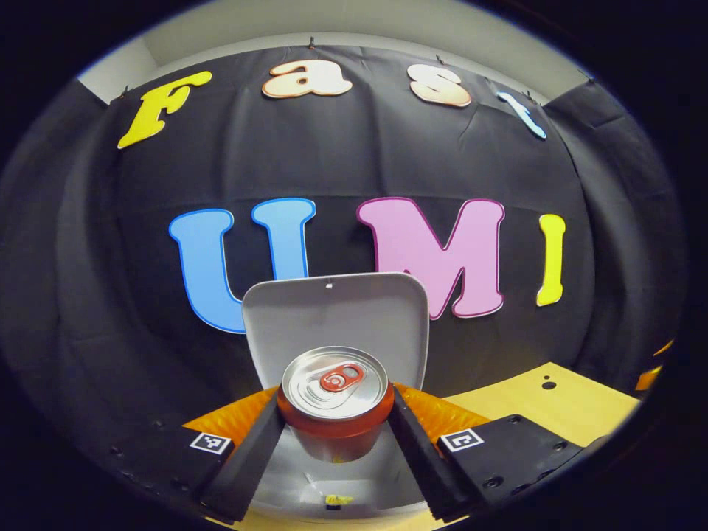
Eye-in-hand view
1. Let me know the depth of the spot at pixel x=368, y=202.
In this image, the depth of the spot at pixel x=368, y=202 is roughly 458 mm.
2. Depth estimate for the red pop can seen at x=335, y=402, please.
The distance between the lens and the red pop can seen at x=335, y=402 is 97 mm.
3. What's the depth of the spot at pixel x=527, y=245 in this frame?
The camera sees the spot at pixel x=527, y=245 at a depth of 504 mm.
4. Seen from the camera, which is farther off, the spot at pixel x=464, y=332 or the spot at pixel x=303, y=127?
Of the spot at pixel x=464, y=332 and the spot at pixel x=303, y=127, the one farther from the camera is the spot at pixel x=464, y=332.
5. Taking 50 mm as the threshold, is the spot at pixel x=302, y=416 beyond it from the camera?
Yes.
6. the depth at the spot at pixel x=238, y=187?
The estimated depth of the spot at pixel x=238, y=187 from the camera is 428 mm.
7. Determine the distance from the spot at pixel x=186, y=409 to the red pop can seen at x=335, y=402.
Measured point to point, the spot at pixel x=186, y=409 and the red pop can seen at x=335, y=402 are 815 mm apart.
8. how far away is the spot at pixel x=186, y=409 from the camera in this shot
Measured from the camera, the spot at pixel x=186, y=409 is 487 mm away.
